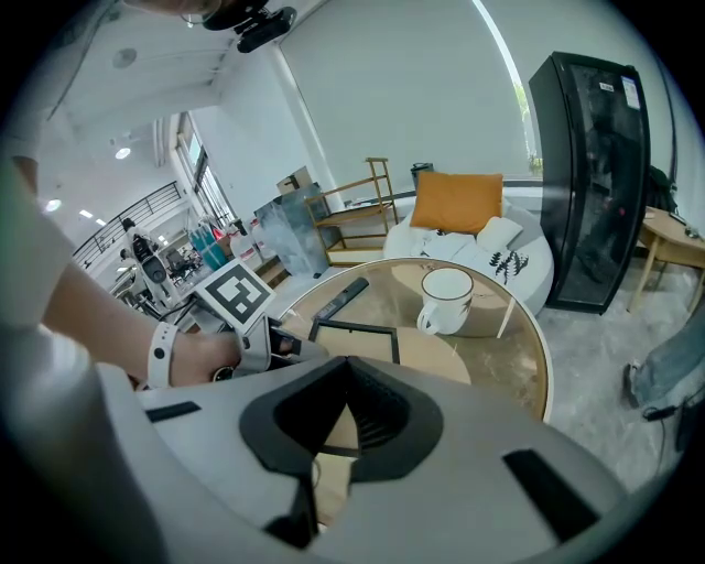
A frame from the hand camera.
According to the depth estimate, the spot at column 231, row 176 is two hundred twenty centimetres from the camera.
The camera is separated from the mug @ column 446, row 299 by twenty centimetres.
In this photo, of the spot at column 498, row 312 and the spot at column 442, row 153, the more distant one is the spot at column 442, row 153.
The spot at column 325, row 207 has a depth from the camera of one hundred fifty-seven centimetres.
